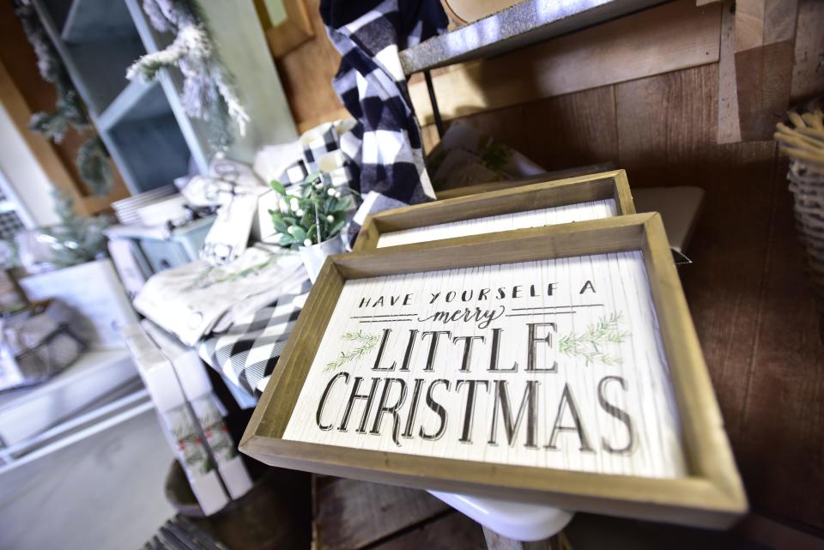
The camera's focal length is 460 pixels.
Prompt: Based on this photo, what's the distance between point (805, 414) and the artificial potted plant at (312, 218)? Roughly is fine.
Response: 74 centimetres

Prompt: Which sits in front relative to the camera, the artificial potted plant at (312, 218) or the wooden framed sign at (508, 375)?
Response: the wooden framed sign

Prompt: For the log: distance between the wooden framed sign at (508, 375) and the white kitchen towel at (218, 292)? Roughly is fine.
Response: 64 centimetres

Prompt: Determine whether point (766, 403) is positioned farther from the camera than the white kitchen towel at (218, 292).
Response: nope

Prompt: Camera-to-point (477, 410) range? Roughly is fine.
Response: 36 centimetres

